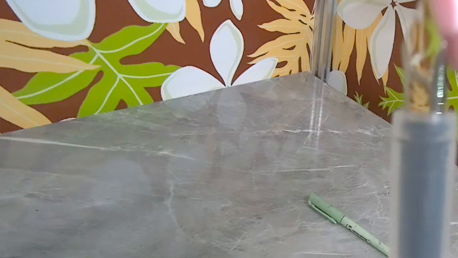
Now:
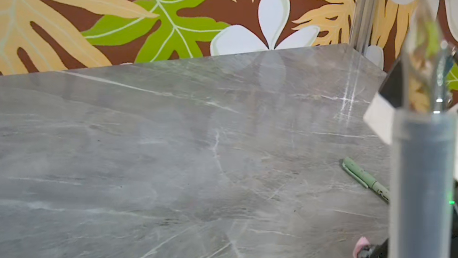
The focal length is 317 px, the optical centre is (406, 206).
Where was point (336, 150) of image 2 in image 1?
[301, 187]
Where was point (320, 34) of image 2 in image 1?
[278, 65]
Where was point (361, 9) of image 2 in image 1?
[319, 36]
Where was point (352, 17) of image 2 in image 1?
[310, 45]
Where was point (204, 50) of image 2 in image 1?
[154, 96]
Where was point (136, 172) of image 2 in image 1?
[81, 240]
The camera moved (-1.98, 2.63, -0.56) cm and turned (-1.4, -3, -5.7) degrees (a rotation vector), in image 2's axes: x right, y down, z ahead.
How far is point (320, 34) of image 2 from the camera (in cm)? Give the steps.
In image 1: (278, 65)
Lens distortion: small, but non-square pixels can throw off triangulation
Estimated depth ~ 67.5 cm
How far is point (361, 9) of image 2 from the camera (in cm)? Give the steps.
In image 1: (319, 36)
Lens distortion: small, but non-square pixels can throw off triangulation
Estimated depth ~ 70.9 cm
